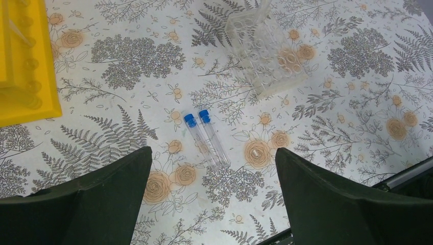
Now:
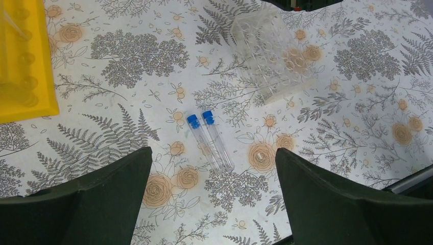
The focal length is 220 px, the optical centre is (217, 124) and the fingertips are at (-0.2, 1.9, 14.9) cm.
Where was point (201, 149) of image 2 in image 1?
[198, 147]
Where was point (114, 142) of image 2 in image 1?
[114, 141]
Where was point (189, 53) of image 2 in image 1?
[185, 55]
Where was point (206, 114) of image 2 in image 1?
[202, 113]
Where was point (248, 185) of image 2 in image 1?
[245, 181]
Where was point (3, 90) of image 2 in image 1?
[9, 93]
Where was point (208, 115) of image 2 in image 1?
[204, 114]
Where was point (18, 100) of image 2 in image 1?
[23, 103]
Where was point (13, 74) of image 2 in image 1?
[18, 79]
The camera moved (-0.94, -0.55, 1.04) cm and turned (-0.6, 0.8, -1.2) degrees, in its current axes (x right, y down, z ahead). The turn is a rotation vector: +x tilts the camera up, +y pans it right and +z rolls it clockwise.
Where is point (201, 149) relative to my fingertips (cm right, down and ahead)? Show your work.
In image 1: (198, 147)
Lens distortion: small
With the camera's turn undone = (198, 147) rotated by (0.6, -0.8, 1.2) degrees = (194, 144)
Disparity in x = 194 - 201 = -7 px, too small to triangulate
Depth by eye ~ 29.1 cm
Right of the camera = (x - centre x) * depth / focal length = (201 - 217) * 29.1 / 220 = -2.1 cm
Down from the camera = (y - centre y) * depth / focal length = (149 - 124) * 29.1 / 220 = 3.3 cm
Offset = (right, down, depth) - fingertips = (-2.1, 3.3, 29.1) - (-0.2, 1.9, 14.9) = (-1.9, 1.4, 14.2) cm
Between the fingers? no
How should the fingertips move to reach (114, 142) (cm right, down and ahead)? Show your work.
In image 1: (114, 141)
Lens distortion: small
With the camera's turn undone = (114, 141) rotated by (0.6, -0.8, 1.2) degrees = (110, 137)
Disparity in y = 137 - 142 = -5 px, too small to triangulate
Depth by eye ~ 27.0 cm
Right of the camera = (x - centre x) * depth / focal length = (114 - 217) * 27.0 / 220 = -12.6 cm
Down from the camera = (y - centre y) * depth / focal length = (142 - 124) * 27.0 / 220 = 2.2 cm
Offset = (right, down, depth) - fingertips = (-12.6, 2.2, 27.0) - (-0.2, 1.9, 14.9) = (-12.4, 0.3, 12.1) cm
Between the fingers? no
